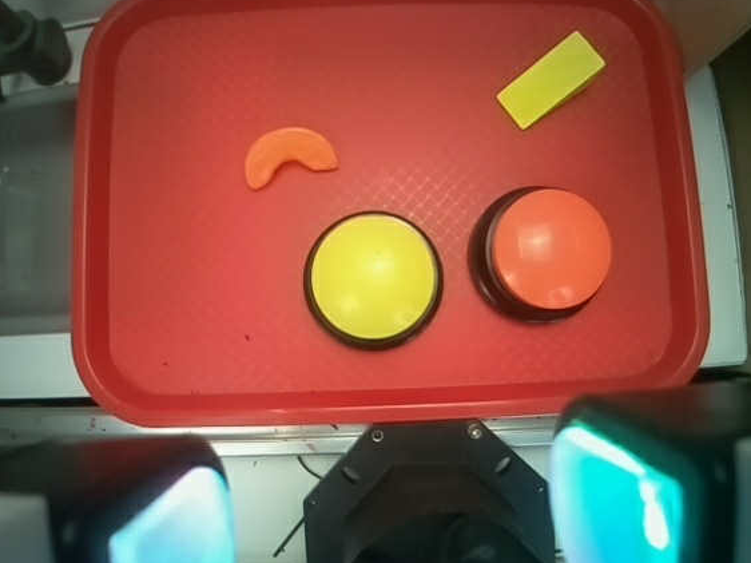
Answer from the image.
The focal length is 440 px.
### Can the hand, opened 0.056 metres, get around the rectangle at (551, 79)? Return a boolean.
True

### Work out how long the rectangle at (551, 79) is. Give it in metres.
0.070

